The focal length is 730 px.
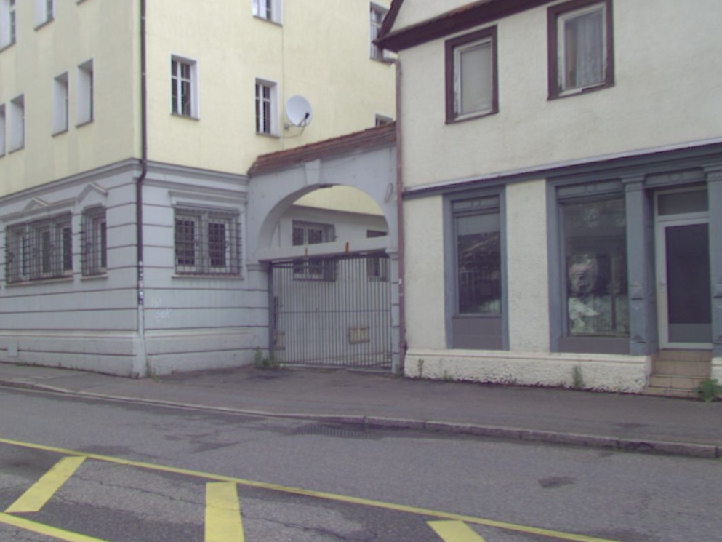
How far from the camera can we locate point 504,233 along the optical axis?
13.5 m

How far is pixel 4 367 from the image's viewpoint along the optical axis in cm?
1848

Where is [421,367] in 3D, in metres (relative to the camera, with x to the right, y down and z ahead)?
(1.12, 1.78, 14.08)

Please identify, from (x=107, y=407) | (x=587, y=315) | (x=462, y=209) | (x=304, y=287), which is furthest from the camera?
(x=304, y=287)

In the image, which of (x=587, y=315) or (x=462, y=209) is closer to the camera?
(x=587, y=315)

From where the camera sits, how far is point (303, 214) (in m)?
19.1

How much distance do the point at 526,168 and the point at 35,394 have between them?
10.2 metres

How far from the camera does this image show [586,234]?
497 inches

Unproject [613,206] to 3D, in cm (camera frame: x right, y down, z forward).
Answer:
(403, -102, 1243)

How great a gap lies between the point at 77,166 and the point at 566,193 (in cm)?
1073

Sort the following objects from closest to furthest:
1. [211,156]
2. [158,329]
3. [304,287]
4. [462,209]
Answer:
1. [462,209]
2. [158,329]
3. [211,156]
4. [304,287]

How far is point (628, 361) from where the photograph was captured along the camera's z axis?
1191 cm

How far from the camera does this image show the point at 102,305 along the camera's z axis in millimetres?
15752

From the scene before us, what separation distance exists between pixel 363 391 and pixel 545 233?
4112mm

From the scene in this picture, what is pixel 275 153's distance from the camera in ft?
59.1

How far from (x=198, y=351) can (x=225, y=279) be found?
72.0 inches

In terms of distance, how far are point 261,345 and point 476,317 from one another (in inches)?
227

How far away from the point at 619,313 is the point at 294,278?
857 centimetres

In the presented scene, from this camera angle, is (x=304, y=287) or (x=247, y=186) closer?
(x=247, y=186)

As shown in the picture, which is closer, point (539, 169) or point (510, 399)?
point (510, 399)

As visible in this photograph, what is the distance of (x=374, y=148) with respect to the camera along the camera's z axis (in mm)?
15002

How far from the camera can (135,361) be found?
1473 cm

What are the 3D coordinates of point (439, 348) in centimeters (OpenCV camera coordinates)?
(144, 144, 1401)
